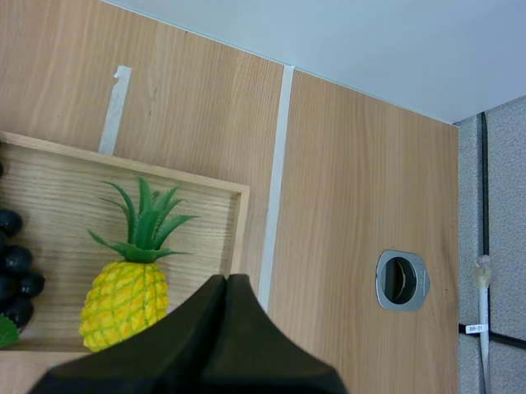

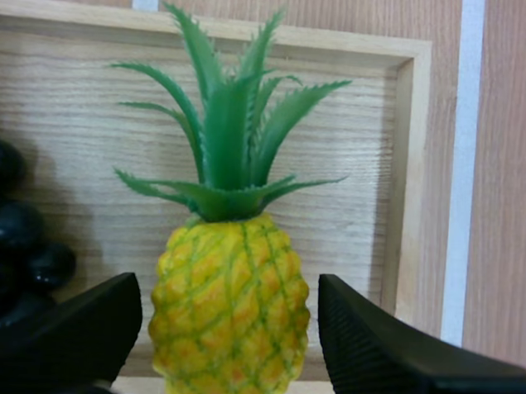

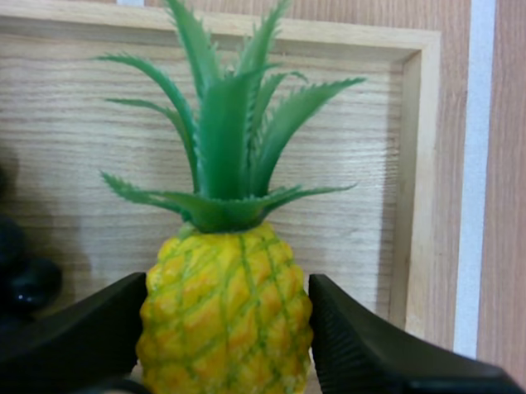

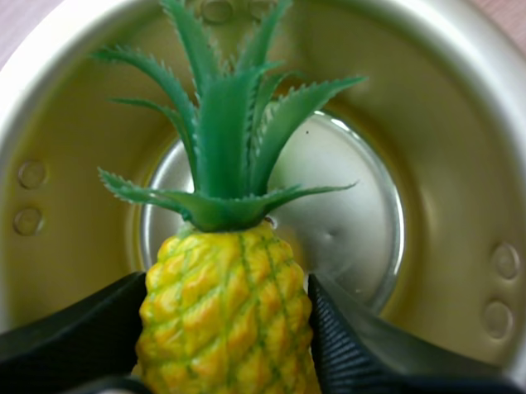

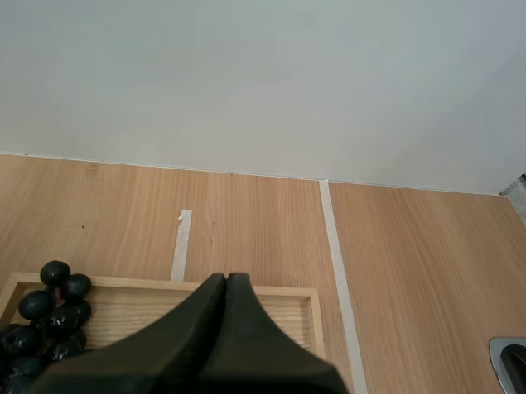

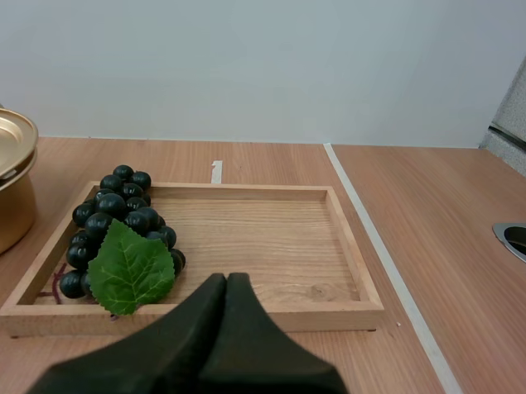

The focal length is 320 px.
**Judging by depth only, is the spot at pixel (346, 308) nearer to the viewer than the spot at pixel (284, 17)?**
yes

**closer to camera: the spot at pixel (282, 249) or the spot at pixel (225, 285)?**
spot at pixel (225, 285)

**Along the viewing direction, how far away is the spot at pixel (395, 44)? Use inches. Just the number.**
16.5

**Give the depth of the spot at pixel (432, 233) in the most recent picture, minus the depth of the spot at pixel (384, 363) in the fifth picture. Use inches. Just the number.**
2.0

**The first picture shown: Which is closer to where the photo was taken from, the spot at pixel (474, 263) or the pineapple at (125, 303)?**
pineapple at (125, 303)

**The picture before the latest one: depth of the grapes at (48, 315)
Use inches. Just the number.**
9.1

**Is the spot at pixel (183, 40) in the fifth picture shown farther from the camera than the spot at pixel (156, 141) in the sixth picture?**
no

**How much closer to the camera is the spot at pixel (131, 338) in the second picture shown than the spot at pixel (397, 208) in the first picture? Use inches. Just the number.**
11.3

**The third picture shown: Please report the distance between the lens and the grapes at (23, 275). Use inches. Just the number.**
4.6

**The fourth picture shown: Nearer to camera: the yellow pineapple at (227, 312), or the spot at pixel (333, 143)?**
yellow pineapple at (227, 312)

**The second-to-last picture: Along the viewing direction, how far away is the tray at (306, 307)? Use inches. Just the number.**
11.7

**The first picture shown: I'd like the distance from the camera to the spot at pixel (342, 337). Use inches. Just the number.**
13.5

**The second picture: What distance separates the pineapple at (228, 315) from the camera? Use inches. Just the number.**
3.5

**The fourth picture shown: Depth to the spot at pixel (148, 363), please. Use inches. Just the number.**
3.4

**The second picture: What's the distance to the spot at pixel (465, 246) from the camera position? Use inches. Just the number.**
6.6

